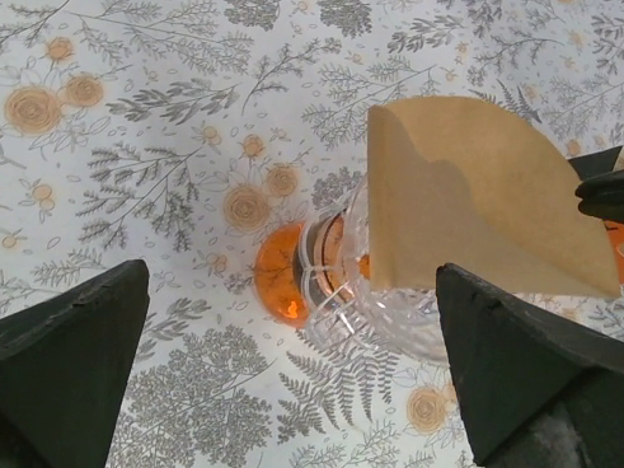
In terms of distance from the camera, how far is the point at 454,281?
136 millimetres

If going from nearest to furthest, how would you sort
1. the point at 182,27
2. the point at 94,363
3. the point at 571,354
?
the point at 571,354 → the point at 94,363 → the point at 182,27

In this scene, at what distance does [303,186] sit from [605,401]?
378mm

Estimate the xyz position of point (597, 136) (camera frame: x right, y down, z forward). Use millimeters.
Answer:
(336, -115, 584)

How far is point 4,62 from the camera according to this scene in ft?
1.199

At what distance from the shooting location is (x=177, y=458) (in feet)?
1.211

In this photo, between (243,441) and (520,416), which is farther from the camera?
(243,441)

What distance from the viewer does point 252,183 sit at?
42.3 centimetres

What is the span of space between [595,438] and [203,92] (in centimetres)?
40.1

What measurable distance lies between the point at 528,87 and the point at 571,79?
0.071 metres

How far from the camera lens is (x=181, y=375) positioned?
379 millimetres

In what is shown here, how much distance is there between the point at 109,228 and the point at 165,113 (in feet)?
0.347

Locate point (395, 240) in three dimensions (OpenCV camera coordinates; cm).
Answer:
(3.4, 0.3, 20.4)

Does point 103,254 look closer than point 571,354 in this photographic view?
No

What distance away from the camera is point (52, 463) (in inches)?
3.64

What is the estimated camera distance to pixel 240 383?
0.394 m

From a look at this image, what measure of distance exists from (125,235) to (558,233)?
30.2cm

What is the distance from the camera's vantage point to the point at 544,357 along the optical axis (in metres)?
0.087

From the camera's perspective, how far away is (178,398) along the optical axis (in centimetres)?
37.5

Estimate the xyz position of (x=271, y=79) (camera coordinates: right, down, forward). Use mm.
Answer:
(-37, -141, 444)

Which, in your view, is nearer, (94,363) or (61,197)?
(94,363)

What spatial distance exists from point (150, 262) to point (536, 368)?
13.26 inches

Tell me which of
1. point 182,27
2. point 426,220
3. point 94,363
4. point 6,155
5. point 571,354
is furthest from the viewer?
point 182,27
